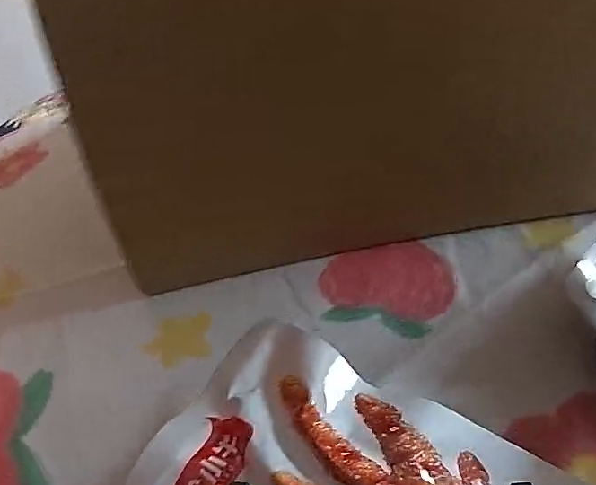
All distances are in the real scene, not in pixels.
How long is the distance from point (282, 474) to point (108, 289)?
11.1cm

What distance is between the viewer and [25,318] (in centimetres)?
19.5

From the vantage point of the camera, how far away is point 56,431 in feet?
0.50

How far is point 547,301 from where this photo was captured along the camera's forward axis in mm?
165

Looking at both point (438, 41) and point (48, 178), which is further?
point (48, 178)

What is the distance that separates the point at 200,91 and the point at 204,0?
0.03 meters

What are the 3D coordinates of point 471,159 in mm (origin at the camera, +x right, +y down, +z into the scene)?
(54, -28, 176)

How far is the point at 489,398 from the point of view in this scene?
0.14 m

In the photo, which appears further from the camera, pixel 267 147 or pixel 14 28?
pixel 14 28

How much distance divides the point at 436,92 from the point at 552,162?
53mm

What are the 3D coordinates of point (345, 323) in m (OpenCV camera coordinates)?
(0.014, 0.024, 0.169)

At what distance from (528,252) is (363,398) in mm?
88

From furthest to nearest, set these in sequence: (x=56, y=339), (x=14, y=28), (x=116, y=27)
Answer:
(x=14, y=28) > (x=56, y=339) > (x=116, y=27)

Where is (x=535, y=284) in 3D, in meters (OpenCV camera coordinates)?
(0.075, 0.012, 0.172)

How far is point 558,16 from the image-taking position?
0.14 metres

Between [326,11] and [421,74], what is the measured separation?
34 mm

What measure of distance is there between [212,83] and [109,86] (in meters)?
0.03

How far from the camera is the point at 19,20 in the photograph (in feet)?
5.30

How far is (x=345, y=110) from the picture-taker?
15.9cm

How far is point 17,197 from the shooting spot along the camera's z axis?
0.27 m

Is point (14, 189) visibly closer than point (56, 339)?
No

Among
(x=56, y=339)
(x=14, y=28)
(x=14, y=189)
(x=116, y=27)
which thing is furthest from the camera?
(x=14, y=28)

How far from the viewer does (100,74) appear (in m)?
0.14
